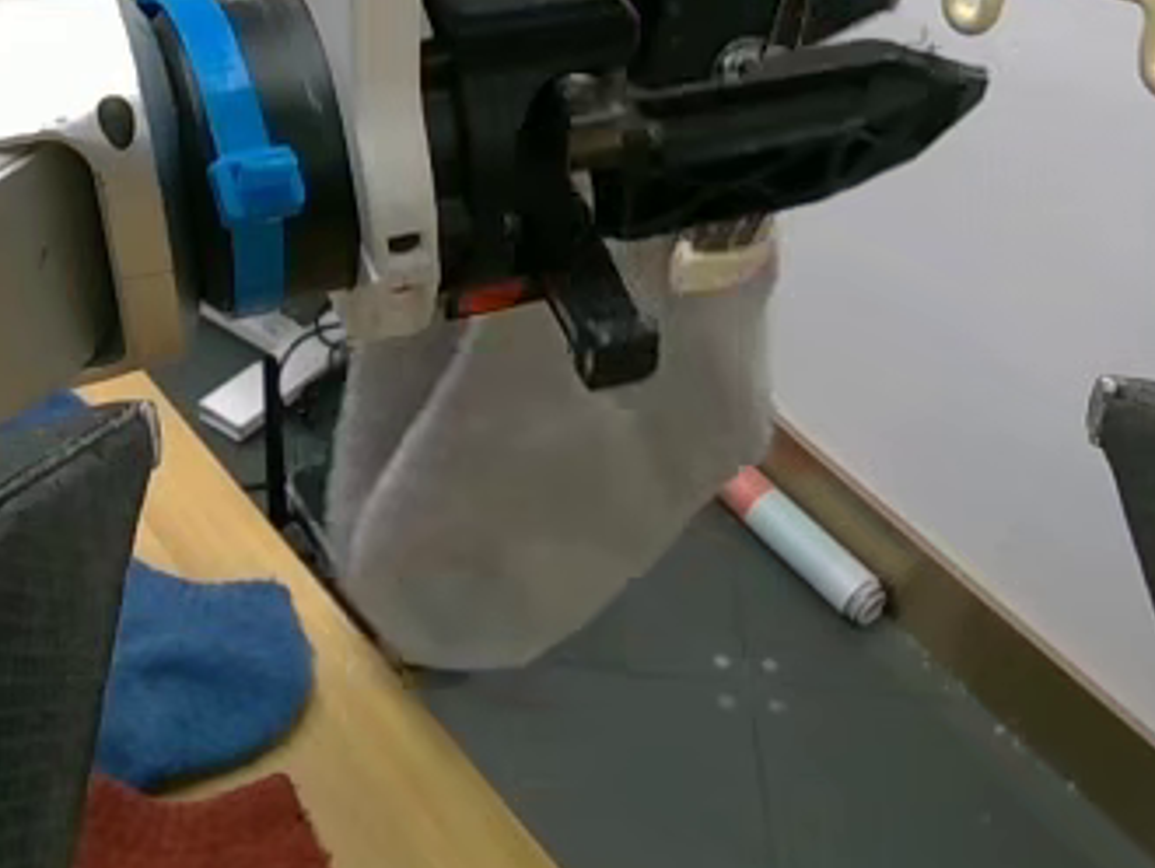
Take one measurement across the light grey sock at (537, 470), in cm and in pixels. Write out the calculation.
True size: about 12.0 cm
Edge pixels: (332, 547), (771, 383)
Size in pixels = sqrt((771 - 332)^2 + (547 - 383)^2) = 469 px
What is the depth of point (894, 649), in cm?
130.5
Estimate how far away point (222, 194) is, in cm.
20.4
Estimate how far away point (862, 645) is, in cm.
130.5
